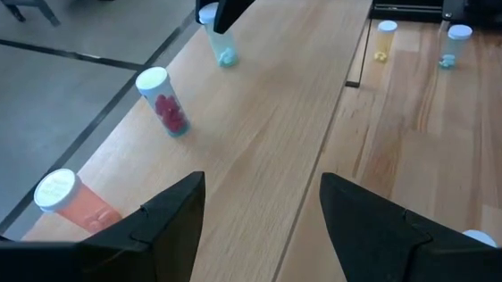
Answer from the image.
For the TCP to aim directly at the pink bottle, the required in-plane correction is 4.6 inches to the left and 1.4 inches down.
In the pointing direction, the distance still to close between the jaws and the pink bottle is 2.0 inches.
